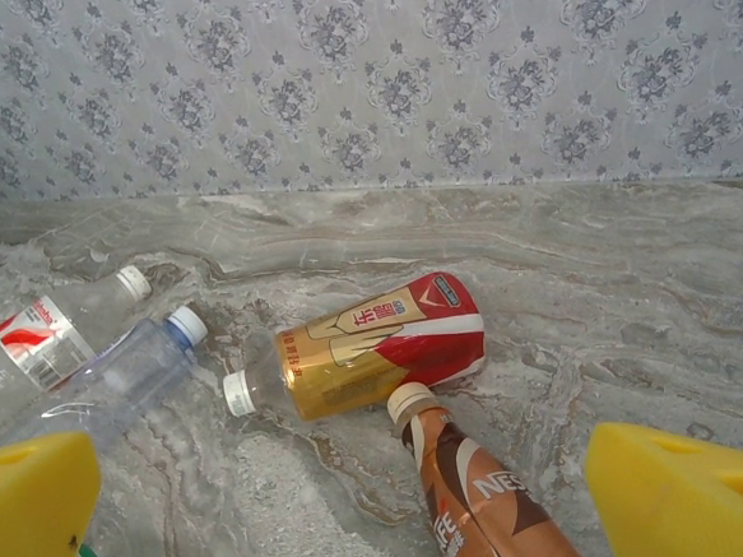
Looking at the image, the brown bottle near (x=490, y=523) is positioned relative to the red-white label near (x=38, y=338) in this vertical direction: down.
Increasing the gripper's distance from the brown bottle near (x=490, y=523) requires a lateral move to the left.
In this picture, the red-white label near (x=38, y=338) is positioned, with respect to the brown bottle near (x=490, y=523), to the left.
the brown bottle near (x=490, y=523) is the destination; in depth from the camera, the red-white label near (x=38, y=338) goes closer
